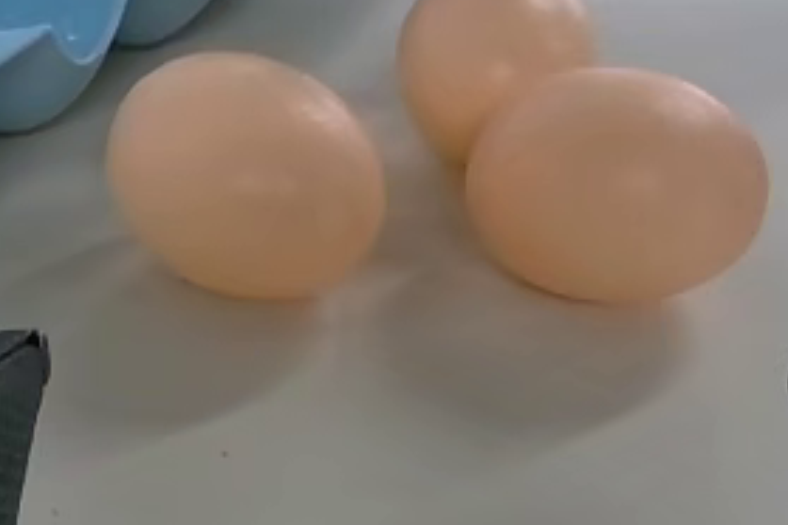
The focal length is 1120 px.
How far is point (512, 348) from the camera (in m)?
0.188
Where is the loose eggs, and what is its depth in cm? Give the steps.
Pixel: (247, 173)
Edges: (146, 77), (344, 275)
Size in the image = √((344 − 146)² + (275 − 77)²) = 280 px
True size ≈ 4.7 cm
Distance from the camera = focal length × true size ÷ size in the image = 1120 × 4.7 ÷ 280 = 18.8 cm
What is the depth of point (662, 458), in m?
0.168
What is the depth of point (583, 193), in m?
0.181
